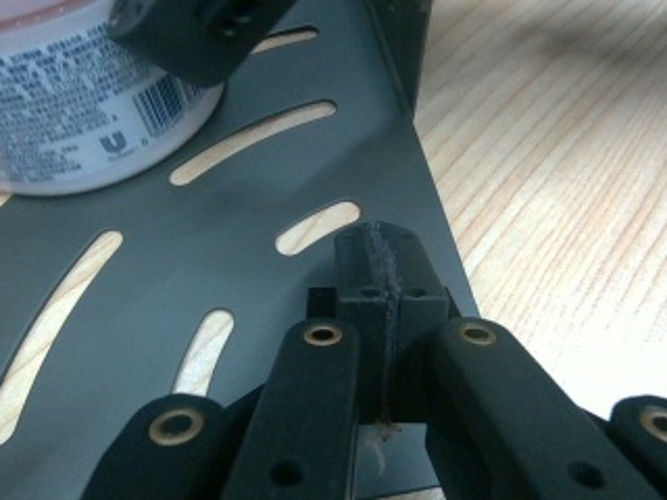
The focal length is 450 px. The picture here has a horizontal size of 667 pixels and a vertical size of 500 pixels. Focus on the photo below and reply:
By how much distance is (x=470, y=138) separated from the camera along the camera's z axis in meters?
0.140

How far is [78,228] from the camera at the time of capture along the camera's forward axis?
12.3cm

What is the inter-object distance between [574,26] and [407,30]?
0.082 metres

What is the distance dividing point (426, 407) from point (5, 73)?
0.107 m

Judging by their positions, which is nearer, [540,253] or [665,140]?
[540,253]

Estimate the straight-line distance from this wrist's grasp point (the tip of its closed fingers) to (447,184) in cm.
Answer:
3.9

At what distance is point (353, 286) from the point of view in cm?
7.0

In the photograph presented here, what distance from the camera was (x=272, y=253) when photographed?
118 mm

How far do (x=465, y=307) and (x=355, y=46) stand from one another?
4.11 inches

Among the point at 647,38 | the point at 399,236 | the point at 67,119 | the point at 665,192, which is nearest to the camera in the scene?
the point at 399,236

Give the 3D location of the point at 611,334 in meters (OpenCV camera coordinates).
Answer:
(0.066, 0.020, 0.107)

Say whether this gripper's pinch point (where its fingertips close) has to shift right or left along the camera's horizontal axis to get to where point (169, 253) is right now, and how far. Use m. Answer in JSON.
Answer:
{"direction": "left", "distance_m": 0.053}

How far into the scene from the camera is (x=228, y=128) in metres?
0.142

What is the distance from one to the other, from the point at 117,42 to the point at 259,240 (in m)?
0.055

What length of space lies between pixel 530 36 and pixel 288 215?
0.117m

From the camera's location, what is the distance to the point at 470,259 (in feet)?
0.385

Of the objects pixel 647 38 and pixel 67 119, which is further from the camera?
pixel 647 38

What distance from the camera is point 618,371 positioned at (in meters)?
0.102

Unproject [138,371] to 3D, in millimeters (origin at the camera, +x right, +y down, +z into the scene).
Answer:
(-45, 28, 102)

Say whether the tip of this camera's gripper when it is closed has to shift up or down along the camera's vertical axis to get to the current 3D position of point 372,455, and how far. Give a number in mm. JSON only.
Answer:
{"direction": "down", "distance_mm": 34}

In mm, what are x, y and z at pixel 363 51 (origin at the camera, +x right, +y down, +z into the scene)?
(11, -71, 160)

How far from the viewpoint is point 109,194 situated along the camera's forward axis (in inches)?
5.08

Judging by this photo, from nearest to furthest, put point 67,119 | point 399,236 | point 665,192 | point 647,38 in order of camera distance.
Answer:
point 399,236 → point 67,119 → point 665,192 → point 647,38

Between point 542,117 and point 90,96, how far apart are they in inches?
5.14

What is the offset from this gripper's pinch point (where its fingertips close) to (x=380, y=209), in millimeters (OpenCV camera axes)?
(3, -18, 12)

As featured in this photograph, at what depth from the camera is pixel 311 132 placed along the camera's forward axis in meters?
0.140
